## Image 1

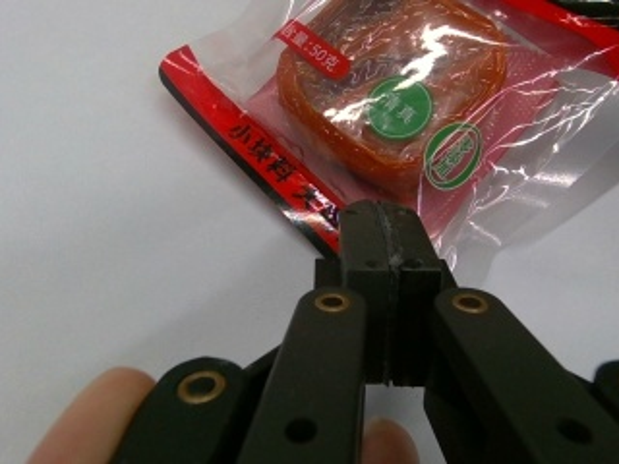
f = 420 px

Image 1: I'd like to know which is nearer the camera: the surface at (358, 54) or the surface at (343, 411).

surface at (343, 411)

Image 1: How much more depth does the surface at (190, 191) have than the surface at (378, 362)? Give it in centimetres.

4.5

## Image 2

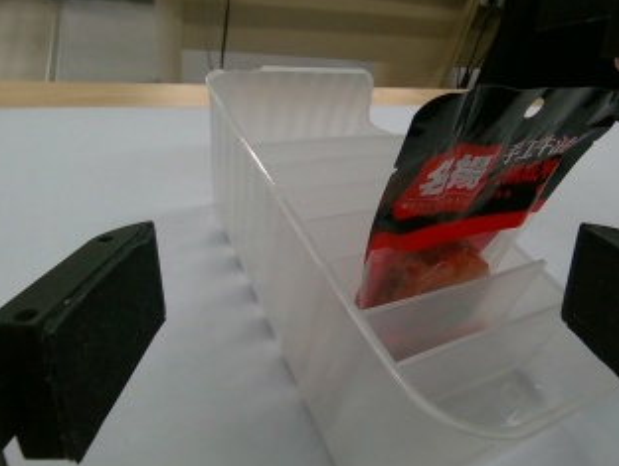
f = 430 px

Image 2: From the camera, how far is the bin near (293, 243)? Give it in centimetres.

15.9

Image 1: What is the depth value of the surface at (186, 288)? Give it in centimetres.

10.7

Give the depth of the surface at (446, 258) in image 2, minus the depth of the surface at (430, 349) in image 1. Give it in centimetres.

11.8

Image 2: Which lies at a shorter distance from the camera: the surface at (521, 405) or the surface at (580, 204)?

surface at (521, 405)

